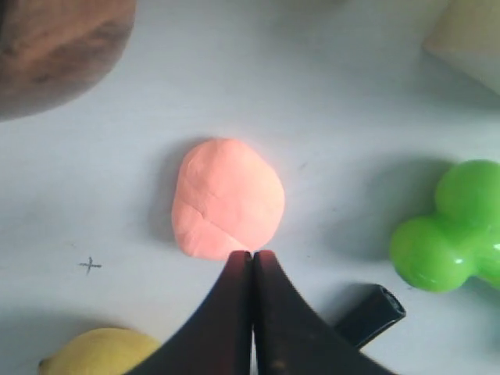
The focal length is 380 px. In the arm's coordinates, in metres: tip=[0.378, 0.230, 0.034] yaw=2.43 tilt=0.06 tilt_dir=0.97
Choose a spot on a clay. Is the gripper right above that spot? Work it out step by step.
Clay: pixel (228, 208)
Where the gripper would land: (251, 212)
Error right in the picture ≈ -0.010 m
Error up in the picture ≈ 0.001 m
Picture right, in the arm's axes = (cos(yaw), sin(yaw)) = (cos(2.43), sin(2.43)) = (-0.757, 0.653)
Picture up, in the arm's axes = (-sin(yaw), cos(yaw)) = (-0.653, -0.757)
Move = error right × picture right + error up × picture up = -0.010 × (-0.757, 0.653) + 0.001 × (-0.653, -0.757) = (0.007, -0.007) m
Goal = tip + move = (0.378, 0.230) + (0.007, -0.007) = (0.385, 0.223) m
Length of the move = √(0.007² + (-0.007)²) = 0.010 m
Lined up (within 0.02 m)? 0.010 < 0.02, so yes
